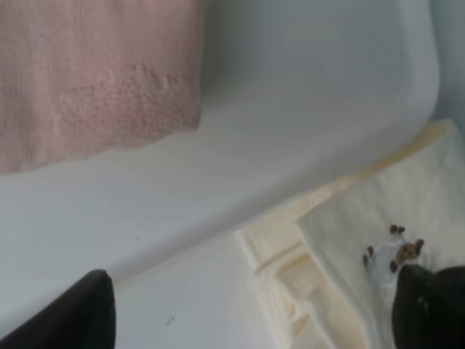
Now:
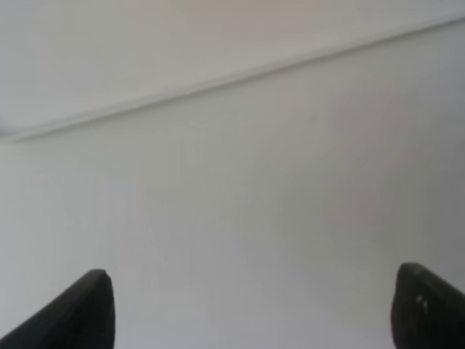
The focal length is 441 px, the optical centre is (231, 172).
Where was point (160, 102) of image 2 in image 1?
out of view
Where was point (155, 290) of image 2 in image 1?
out of view
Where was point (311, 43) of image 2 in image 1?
[157, 233]
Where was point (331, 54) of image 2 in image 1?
[186, 239]
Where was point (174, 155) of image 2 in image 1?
out of view
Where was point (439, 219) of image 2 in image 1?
out of view
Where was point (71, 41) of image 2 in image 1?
out of view
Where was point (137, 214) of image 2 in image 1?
out of view
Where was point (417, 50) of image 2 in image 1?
[297, 208]
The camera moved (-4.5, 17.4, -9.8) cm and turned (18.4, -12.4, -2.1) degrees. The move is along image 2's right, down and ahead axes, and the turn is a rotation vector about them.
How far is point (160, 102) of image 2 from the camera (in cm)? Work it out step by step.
In image 1: out of view, so can't triangulate
Estimated depth ≈ 26.0 cm
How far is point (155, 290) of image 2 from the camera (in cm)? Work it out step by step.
In image 1: out of view, so can't triangulate
Estimated depth ≈ 24.5 cm
